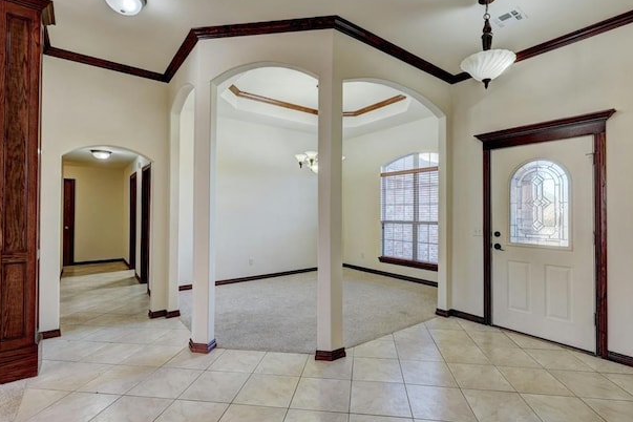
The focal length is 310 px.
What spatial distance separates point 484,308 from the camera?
361cm

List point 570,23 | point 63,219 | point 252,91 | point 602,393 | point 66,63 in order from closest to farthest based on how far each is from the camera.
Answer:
point 602,393, point 570,23, point 66,63, point 252,91, point 63,219

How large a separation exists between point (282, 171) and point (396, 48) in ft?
12.1

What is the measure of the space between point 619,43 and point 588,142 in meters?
0.86

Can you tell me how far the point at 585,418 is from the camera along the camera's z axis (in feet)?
6.46

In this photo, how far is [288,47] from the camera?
2853 mm

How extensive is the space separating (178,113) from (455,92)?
351 cm

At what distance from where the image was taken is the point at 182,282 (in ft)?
17.2

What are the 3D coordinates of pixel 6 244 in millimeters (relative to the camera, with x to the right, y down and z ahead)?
(-2431, 260, 2496)

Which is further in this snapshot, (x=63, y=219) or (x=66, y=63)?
(x=63, y=219)

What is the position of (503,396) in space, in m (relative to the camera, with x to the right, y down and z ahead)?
(1.35, 1.34, 2.22)

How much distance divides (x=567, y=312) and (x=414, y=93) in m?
2.75

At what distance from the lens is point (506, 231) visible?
3449 mm

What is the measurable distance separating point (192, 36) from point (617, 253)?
4398 mm

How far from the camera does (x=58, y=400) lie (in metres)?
2.22

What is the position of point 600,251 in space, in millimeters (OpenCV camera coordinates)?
(2589, 368, 2768)

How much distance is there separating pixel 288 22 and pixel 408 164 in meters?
3.92

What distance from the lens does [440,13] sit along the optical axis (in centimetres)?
266

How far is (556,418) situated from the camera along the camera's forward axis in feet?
6.47

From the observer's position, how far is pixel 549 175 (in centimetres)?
313

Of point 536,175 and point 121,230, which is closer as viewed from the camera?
point 536,175

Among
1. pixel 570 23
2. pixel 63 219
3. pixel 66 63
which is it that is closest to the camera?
pixel 570 23
